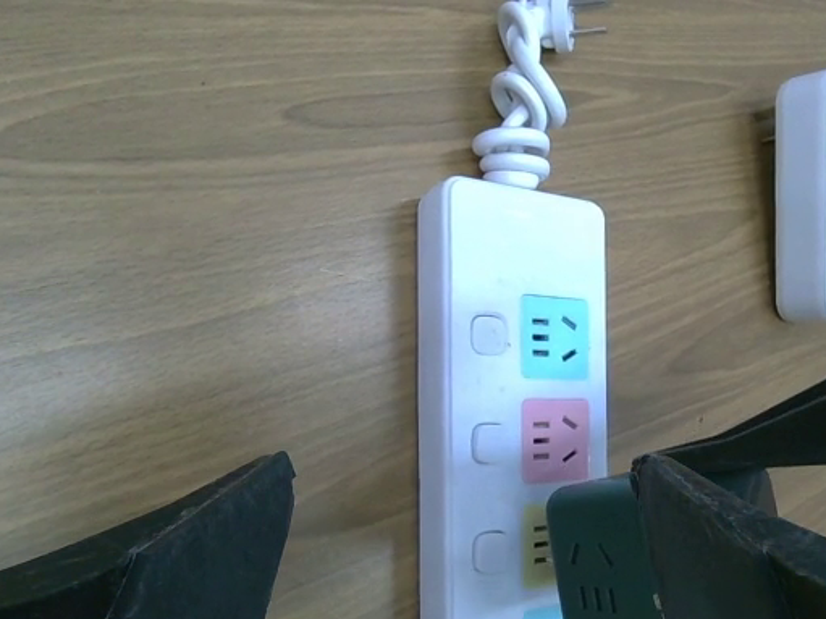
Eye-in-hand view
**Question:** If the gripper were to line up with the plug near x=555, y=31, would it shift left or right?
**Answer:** Right

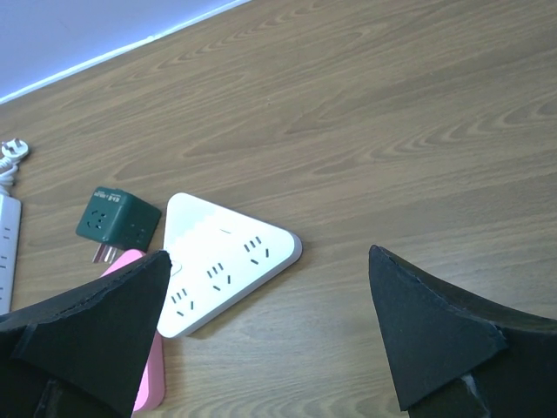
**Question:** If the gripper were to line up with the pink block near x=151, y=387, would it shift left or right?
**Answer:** Left

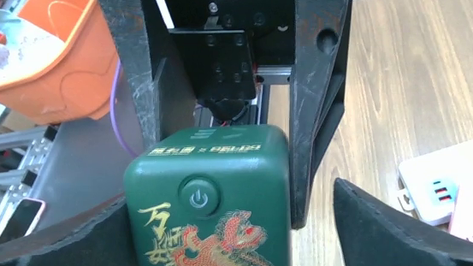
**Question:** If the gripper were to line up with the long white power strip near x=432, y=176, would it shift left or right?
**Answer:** Right

